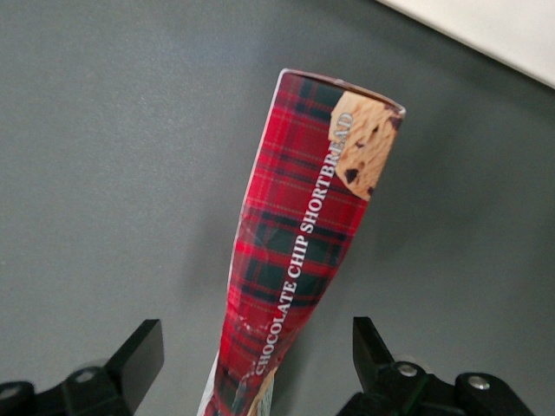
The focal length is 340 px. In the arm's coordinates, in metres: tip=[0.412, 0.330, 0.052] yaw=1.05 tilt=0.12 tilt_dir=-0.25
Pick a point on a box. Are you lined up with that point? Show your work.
Box: pixel (303, 216)
Where the gripper would land: (254, 320)
Error right in the image ≈ 0.019 m
Error up in the image ≈ 0.063 m
Image right, in the arm's axes = (cos(yaw), sin(yaw)) = (cos(1.05), sin(1.05)) = (0.498, 0.867)
Image up, in the arm's axes = (-sin(yaw), cos(yaw)) = (-0.867, 0.498)
Move = error right * image right + error up * image up = 0.019 * (0.498, 0.867) + 0.063 * (-0.867, 0.498) = (-0.045, 0.048) m
Goal = tip + move = (0.412, 0.330) + (-0.045, 0.048) = (0.367, 0.378) m
Length of the move = sqrt((-0.045)^2 + 0.048^2) = 0.066 m
Lined up (within 0.02 m)? 0.066 >= 0.02, so no
